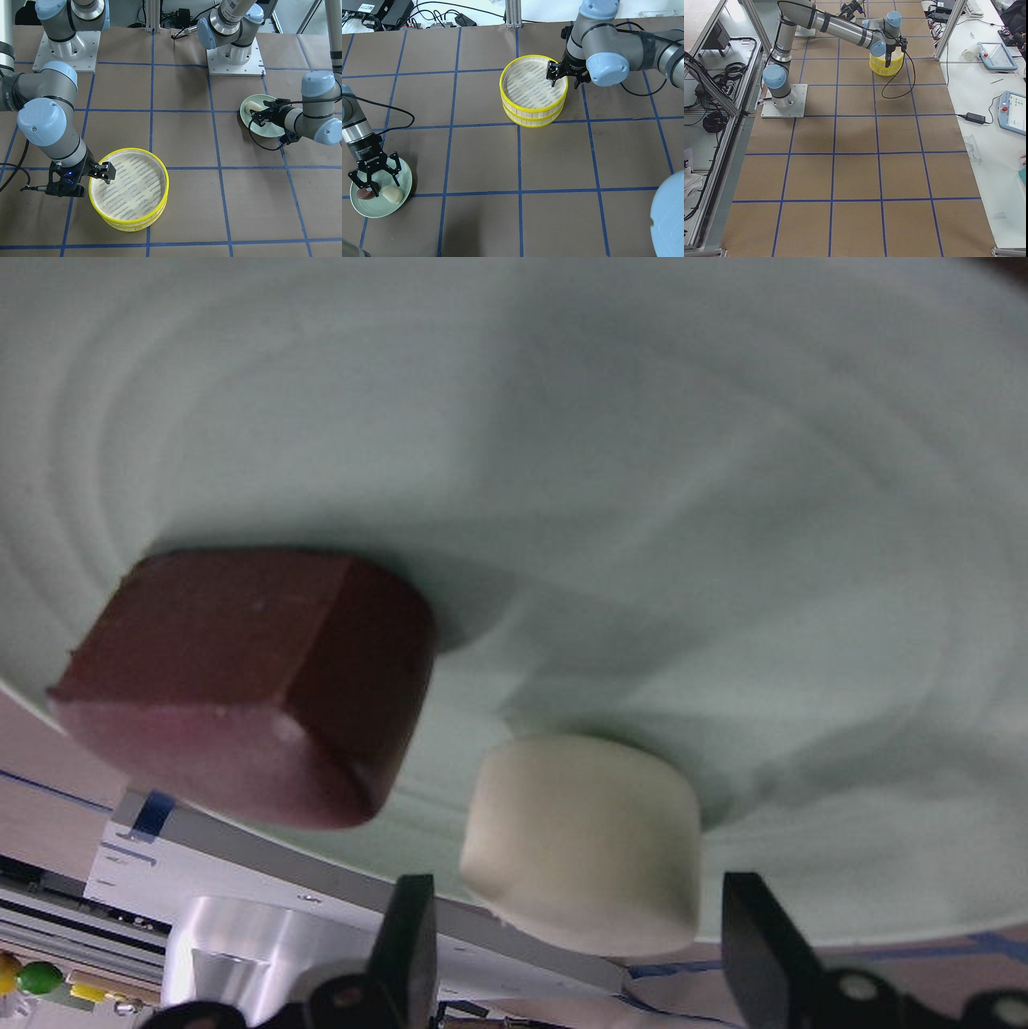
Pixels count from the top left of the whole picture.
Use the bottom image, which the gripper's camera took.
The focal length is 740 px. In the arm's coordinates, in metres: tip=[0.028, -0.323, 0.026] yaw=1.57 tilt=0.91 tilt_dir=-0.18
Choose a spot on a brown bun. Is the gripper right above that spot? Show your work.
Brown bun: pixel (259, 682)
Going straight down, the gripper lands at: (575, 912)
Error right in the picture: about -0.049 m
Error up in the picture: about 0.078 m
Picture right, in the arm's axes = (cos(yaw), sin(yaw)) = (cos(1.57), sin(1.57)) = (0.001, 1.000)
Picture up, in the arm's axes = (-sin(yaw), cos(yaw)) = (-1.000, 0.001)
Move = error right * picture right + error up * picture up = -0.049 * (0.001, 1.000) + 0.078 * (-1.000, 0.001) = (-0.078, -0.049) m
New position = tip + move = (0.028, -0.323) + (-0.078, -0.049) = (-0.050, -0.372) m
Distance to move = sqrt((-0.078)^2 + (-0.049)^2) = 0.092 m
Lined up (within 0.02 m)? 0.092 >= 0.02, so no
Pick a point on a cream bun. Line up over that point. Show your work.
Cream bun: pixel (586, 844)
Going straight down, the gripper lands at: (575, 912)
Error right in the picture: about 0.000 m
Error up in the picture: about 0.028 m
Picture right, in the arm's axes = (cos(yaw), sin(yaw)) = (cos(1.57), sin(1.57)) = (0.001, 1.000)
Picture up, in the arm's axes = (-sin(yaw), cos(yaw)) = (-1.000, 0.001)
Move = error right * picture right + error up * picture up = 0.000 * (0.001, 1.000) + 0.028 * (-1.000, 0.001) = (-0.028, 0.000) m
New position = tip + move = (0.028, -0.323) + (-0.028, 0.000) = (0.000, -0.323) m
Distance to move = sqrt((-0.028)^2 + 0.000^2) = 0.028 m
Lined up to begin with (within 0.02 m)? 0.028 >= 0.02, so no
